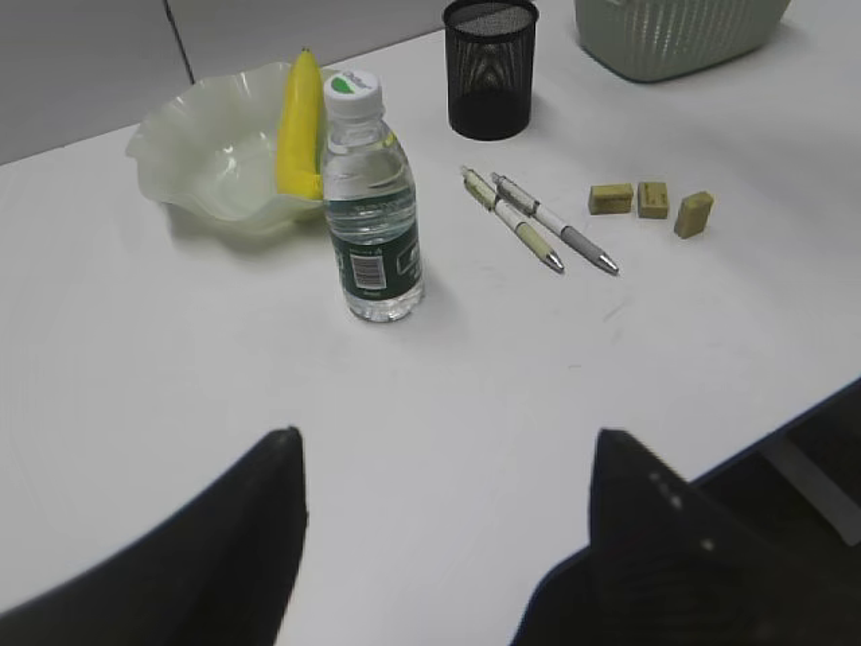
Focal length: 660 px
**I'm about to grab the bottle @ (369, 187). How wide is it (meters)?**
0.055 m

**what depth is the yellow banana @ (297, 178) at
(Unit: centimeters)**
52.2 cm

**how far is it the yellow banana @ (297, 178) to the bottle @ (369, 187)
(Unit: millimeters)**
153 mm

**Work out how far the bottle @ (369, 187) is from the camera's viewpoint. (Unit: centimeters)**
38.8 cm

